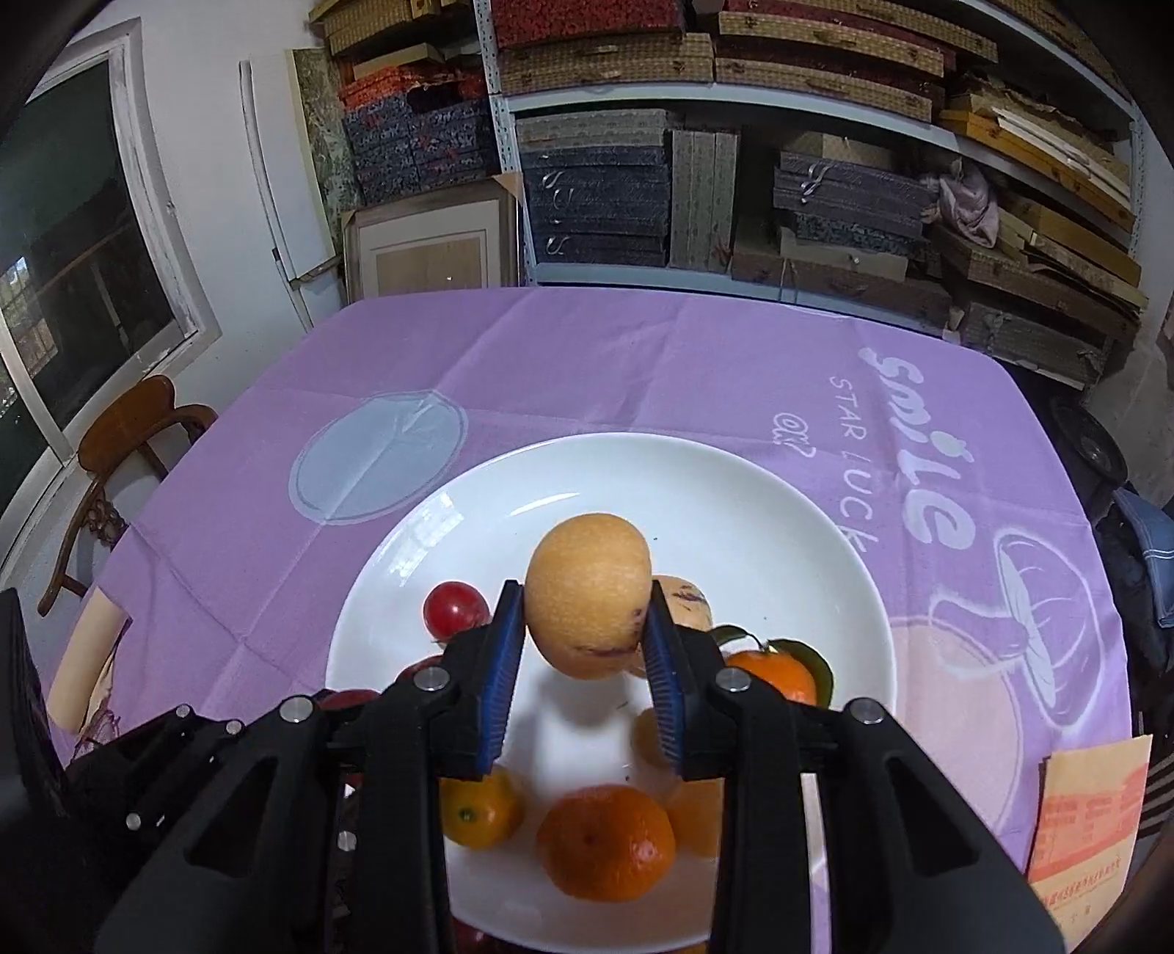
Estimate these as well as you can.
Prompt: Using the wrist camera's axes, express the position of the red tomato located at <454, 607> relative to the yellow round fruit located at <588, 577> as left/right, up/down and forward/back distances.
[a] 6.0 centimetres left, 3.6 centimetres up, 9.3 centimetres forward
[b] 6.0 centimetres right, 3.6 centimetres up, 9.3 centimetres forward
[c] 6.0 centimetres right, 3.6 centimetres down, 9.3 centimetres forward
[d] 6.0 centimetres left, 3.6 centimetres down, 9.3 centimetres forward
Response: [d]

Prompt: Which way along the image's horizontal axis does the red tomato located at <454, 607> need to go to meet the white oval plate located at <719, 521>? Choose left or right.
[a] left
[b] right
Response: [b]

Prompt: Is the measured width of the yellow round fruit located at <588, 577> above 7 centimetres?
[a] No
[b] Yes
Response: [a]

